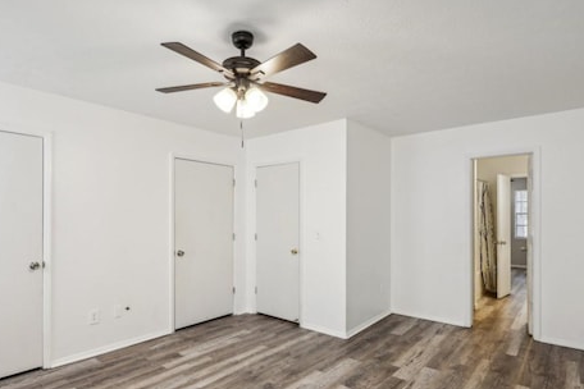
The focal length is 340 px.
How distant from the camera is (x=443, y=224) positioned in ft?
14.3

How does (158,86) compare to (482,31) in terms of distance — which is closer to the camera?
(482,31)

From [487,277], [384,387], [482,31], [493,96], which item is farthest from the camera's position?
[487,277]

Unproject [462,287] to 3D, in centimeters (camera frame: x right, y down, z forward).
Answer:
(208, 115, 418)

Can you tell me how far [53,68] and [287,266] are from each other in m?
3.09

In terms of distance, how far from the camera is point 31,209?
286 centimetres

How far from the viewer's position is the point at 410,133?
15.3 ft

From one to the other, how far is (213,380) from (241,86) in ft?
7.56

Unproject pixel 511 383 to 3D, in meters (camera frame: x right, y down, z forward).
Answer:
(1.78, 1.54, 2.73)

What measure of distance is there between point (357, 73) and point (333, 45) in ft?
1.63

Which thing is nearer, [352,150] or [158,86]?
[158,86]

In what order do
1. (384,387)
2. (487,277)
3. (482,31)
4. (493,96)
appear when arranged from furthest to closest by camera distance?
1. (487,277)
2. (493,96)
3. (384,387)
4. (482,31)

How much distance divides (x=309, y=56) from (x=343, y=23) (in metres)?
0.45

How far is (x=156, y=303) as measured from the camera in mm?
3655

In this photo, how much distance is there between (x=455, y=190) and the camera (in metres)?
4.31

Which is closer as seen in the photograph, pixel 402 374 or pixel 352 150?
pixel 402 374

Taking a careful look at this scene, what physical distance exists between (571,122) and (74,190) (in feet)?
16.3

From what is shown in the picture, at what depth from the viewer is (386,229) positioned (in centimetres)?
465

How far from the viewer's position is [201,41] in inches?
84.4

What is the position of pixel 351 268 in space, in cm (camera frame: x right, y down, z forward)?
(67, 85, 383)

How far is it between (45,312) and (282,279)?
2.54 metres

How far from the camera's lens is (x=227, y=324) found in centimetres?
411

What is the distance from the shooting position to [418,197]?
459 cm
